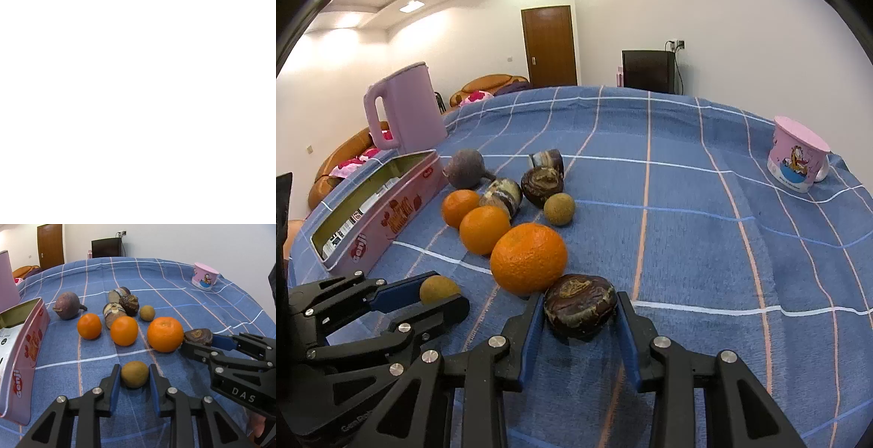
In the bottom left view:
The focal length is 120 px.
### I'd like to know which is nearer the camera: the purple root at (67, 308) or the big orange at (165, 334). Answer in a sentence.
Between the purple root at (67, 308) and the big orange at (165, 334), the one closer to the camera is the big orange.

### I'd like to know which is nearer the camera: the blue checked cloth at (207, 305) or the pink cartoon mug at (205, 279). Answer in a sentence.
Between the blue checked cloth at (207, 305) and the pink cartoon mug at (205, 279), the one closer to the camera is the blue checked cloth.

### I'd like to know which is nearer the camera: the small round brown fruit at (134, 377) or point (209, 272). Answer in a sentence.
Between the small round brown fruit at (134, 377) and point (209, 272), the one closer to the camera is the small round brown fruit at (134, 377).

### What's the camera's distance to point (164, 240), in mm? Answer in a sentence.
The range from the camera to point (164, 240) is 955 millimeters.

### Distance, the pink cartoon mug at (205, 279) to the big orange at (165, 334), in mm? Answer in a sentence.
From the pink cartoon mug at (205, 279) to the big orange at (165, 334) it is 361 millimeters.

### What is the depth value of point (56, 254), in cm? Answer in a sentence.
The distance from the camera to point (56, 254) is 260.4 centimeters.

